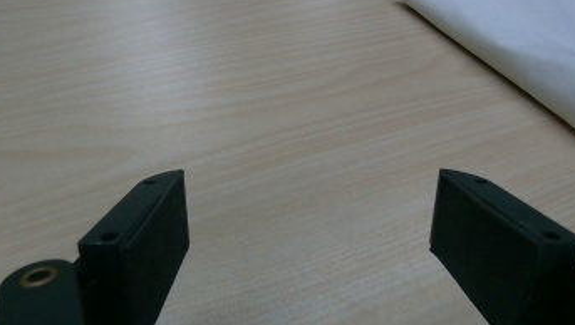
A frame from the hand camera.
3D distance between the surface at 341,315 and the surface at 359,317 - 0.6 cm
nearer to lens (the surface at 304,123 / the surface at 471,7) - the surface at 304,123
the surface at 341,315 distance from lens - 12.7 cm
